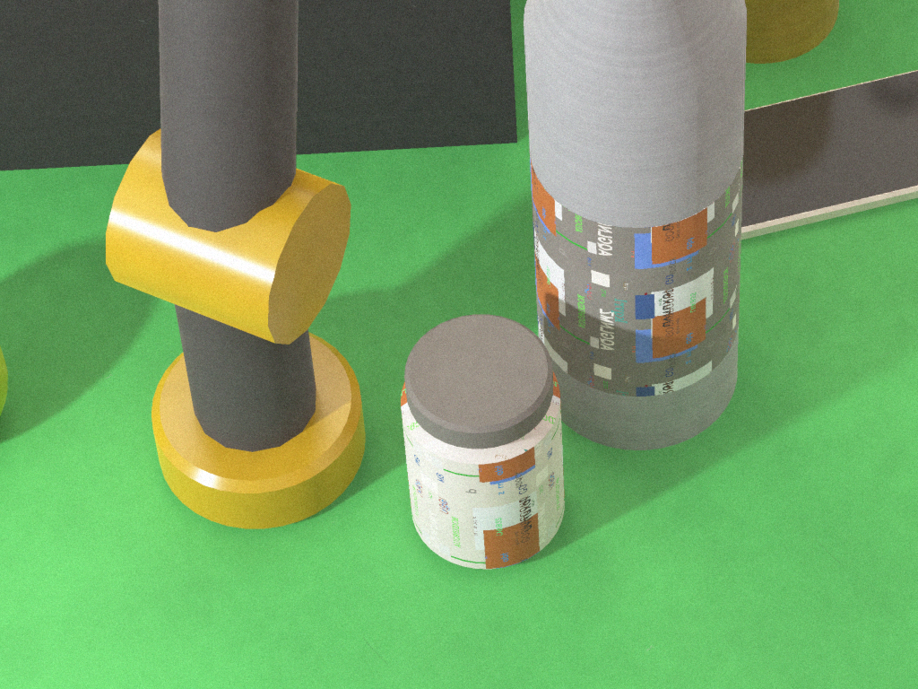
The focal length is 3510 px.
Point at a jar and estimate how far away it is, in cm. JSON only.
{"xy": [483, 441], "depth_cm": 143.1}
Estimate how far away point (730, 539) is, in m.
1.511
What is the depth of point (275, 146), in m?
1.377
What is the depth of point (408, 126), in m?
1.641
